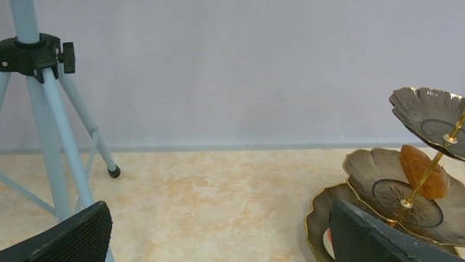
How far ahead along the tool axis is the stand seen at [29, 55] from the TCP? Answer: Roughly 20.9 cm ahead of the tips.
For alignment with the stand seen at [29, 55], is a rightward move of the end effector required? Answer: no
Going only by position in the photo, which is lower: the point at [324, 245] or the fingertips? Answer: The point at [324, 245] is lower in the photo.
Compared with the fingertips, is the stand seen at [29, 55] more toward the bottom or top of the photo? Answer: The stand seen at [29, 55] is nearer the top of the photo than the fingertips.
